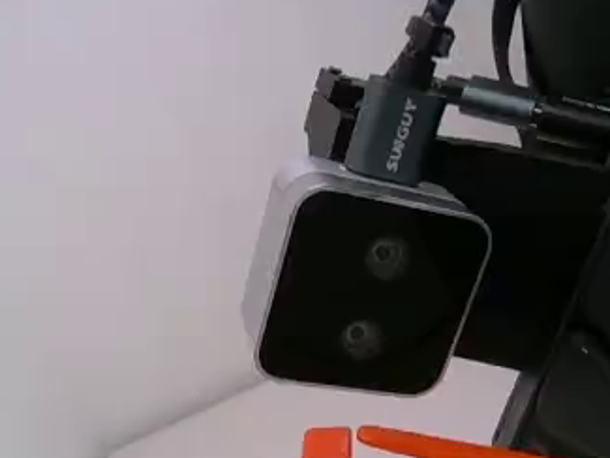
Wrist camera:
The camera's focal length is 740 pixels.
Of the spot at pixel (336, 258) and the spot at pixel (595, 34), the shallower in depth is the spot at pixel (336, 258).
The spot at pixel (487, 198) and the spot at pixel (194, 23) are 76.3 centimetres apart.
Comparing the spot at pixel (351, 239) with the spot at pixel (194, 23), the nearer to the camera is the spot at pixel (351, 239).
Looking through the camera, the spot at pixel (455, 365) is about 84.1 centimetres away.
